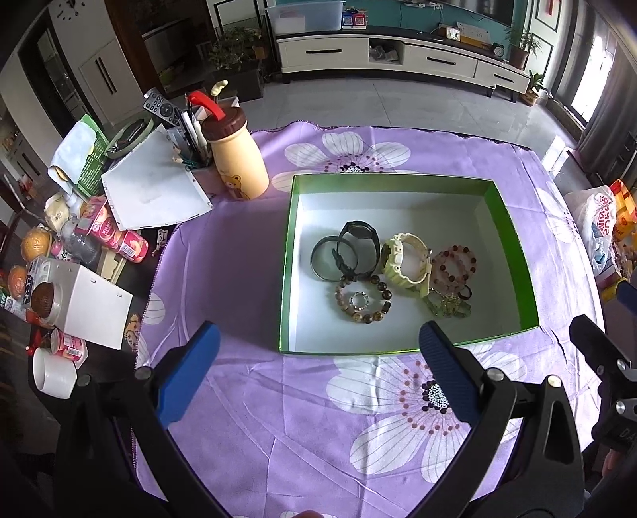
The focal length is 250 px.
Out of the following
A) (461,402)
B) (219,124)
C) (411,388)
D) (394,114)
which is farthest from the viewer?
(394,114)

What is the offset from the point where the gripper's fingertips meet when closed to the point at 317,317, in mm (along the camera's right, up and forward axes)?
(0, -40, 147)

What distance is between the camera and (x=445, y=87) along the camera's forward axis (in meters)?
1.378

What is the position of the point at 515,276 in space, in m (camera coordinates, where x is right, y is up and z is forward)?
(0.240, -0.029, 0.225)

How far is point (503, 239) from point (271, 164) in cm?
38.6

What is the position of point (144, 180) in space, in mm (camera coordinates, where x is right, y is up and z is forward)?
(-283, 116, 312)

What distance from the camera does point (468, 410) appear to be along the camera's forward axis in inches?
2.28

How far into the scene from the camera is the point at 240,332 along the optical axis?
0.900 ft

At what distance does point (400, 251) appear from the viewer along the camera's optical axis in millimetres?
264

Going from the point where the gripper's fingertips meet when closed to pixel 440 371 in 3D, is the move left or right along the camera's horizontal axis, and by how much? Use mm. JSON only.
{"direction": "right", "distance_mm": 51}

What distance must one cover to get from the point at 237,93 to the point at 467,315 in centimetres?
174.1

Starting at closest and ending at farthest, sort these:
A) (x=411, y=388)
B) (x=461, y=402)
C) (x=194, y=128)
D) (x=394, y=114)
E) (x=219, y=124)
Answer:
(x=461, y=402) → (x=411, y=388) → (x=219, y=124) → (x=194, y=128) → (x=394, y=114)

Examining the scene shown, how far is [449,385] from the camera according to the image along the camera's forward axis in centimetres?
7.5

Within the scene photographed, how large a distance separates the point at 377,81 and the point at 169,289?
1.790 m

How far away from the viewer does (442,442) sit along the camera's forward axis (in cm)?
19.1

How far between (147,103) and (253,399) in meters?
0.508

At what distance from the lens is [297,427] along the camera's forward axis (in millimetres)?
219

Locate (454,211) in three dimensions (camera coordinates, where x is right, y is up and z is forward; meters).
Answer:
(0.206, 0.062, 0.327)

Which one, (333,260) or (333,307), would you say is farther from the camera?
(333,260)

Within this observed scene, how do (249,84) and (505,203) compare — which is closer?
(505,203)

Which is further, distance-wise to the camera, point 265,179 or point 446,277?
point 265,179

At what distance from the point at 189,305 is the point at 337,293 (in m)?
0.198

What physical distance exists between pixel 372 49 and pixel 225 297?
5.938 ft

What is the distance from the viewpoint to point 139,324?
285 mm

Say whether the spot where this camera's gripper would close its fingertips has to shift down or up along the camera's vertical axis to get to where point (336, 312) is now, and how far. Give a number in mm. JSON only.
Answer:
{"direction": "down", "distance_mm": 35}

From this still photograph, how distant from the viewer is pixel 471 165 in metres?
0.378

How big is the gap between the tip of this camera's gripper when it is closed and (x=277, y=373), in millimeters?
163
